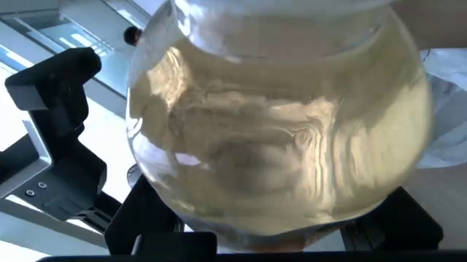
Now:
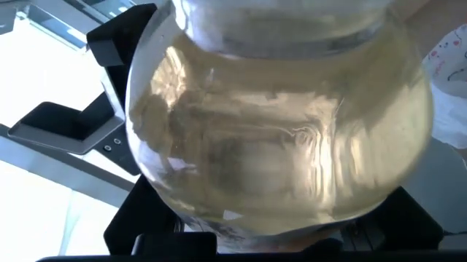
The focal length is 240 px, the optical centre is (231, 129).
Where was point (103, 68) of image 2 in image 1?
[27, 112]
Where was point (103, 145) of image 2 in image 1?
[24, 190]
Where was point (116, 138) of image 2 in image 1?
[41, 182]
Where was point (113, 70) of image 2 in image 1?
[38, 114]
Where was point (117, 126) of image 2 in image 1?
[44, 170]
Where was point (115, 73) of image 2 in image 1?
[43, 118]
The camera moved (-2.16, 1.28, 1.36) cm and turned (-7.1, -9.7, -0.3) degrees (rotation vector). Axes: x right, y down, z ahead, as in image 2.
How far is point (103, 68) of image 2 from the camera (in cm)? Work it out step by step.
Same point in image 1: (27, 112)
Lens distortion: small
With the camera's turn undone = (27, 112) rotated by (7.1, 9.7, 0.3) degrees = (86, 85)
Disparity in x = 86 - 103 = -17 px
Pixels from centre = 86 - 231 = -145 px
Depth = (focal length × move right - pixels from centre × move ahead) / disparity = (240 × (-2.16) - (-145) × 1.36) / (-17) = (-518.4 - (-197.2)) / (-17) = -321.2 / (-17) = 18.9 cm
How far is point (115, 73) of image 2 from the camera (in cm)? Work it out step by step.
Same point in image 1: (43, 118)
Lens distortion: small
With the camera's turn undone = (43, 118) rotated by (7.1, 9.7, 0.3) degrees = (100, 90)
Disparity in y = 90 - 73 = 17 px
Pixels from centre = 90 - 129 = -39 px
Depth = (focal length × move down - pixels from centre × move ahead) / disparity = (240 × 1.28 - (-39) × 1.36) / 17 = (307.2 - (-53.04)) / 17 = 360.24 / 17 = 21.2 cm
